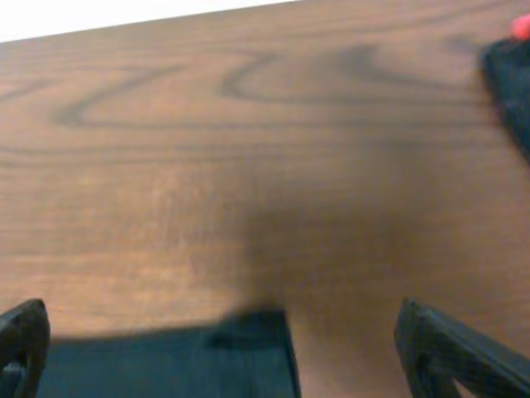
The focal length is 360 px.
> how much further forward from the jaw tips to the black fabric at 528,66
~0.159 m
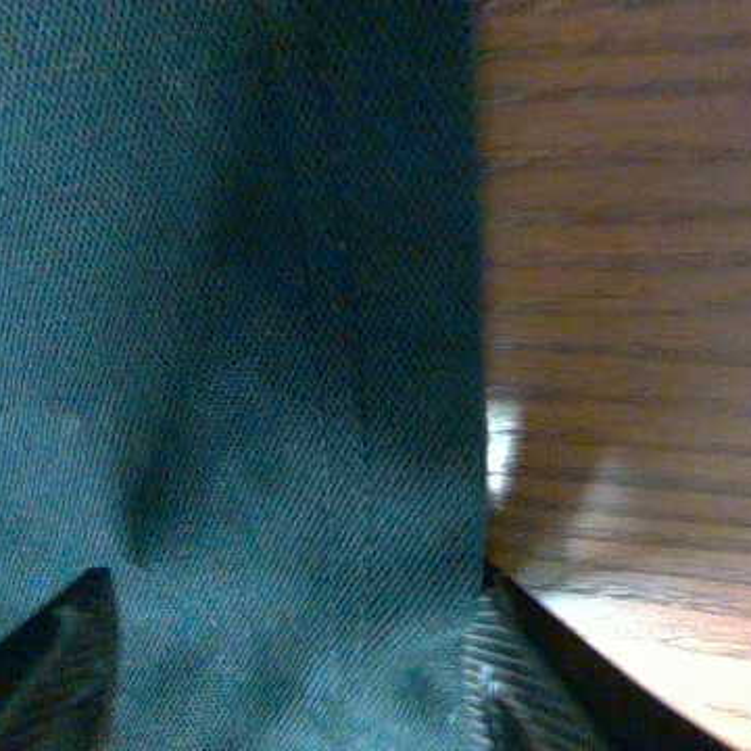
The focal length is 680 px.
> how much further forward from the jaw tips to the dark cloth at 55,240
~0.010 m
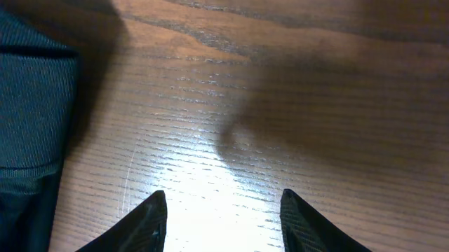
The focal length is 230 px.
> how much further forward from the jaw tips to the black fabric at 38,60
~0.047 m
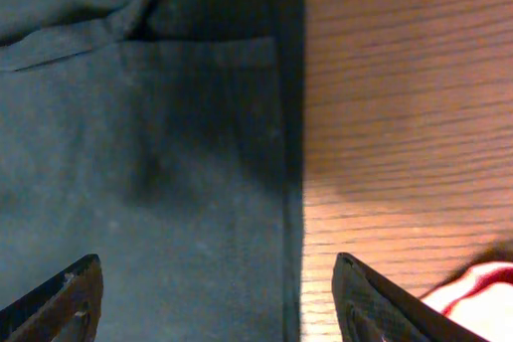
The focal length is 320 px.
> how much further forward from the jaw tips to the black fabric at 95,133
~0.045 m
